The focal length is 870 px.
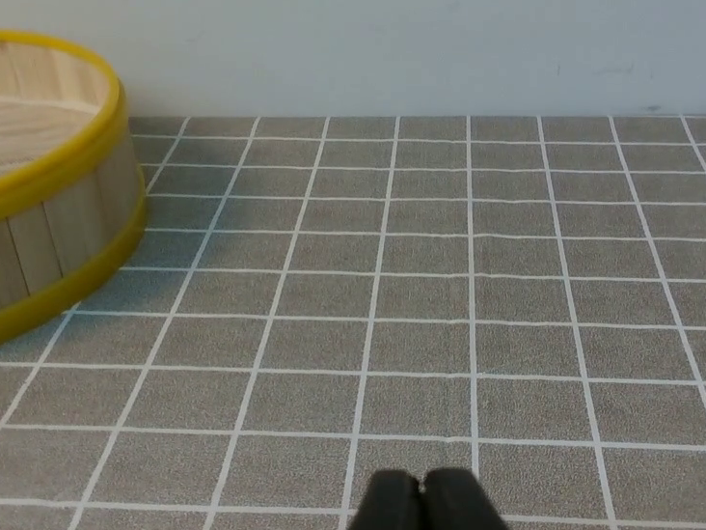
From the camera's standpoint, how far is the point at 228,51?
1.919 ft

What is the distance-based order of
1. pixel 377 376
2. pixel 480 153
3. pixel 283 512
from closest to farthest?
1. pixel 283 512
2. pixel 377 376
3. pixel 480 153

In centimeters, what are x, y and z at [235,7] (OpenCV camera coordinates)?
(-7.4, -16.3, 56.9)

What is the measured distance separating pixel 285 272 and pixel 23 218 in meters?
0.123

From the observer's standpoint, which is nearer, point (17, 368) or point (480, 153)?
point (17, 368)

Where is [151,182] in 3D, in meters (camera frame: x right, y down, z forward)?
(-0.120, -0.049, 0.533)

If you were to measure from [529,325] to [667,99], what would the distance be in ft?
0.858

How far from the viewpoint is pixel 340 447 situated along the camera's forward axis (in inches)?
13.17

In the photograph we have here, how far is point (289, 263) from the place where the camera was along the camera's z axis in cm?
45.0

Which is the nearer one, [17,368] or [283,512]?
[283,512]

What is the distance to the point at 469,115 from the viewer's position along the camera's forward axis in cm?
59.4

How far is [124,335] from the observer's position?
15.89 inches

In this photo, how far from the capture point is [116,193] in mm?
445

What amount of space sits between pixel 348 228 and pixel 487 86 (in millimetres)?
171

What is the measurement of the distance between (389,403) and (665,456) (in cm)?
10.9

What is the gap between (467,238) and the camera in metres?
0.461

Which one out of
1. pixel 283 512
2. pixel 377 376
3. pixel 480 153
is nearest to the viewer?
pixel 283 512

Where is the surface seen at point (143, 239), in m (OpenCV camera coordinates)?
(-0.112, -0.013, 0.476)

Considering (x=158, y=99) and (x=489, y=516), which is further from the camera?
(x=158, y=99)

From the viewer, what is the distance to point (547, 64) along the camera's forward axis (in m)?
0.570

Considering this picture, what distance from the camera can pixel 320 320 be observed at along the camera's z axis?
40.5 centimetres

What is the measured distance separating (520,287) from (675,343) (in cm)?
7.8

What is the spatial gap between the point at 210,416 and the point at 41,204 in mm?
125
